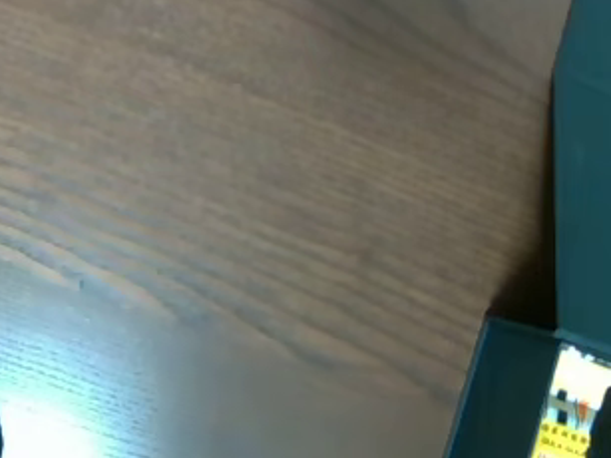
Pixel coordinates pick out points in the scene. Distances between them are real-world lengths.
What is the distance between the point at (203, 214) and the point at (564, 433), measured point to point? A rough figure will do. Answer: approx. 0.24 m
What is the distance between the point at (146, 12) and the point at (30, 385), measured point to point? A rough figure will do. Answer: approx. 0.23 m
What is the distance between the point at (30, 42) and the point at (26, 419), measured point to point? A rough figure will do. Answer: approx. 0.22 m
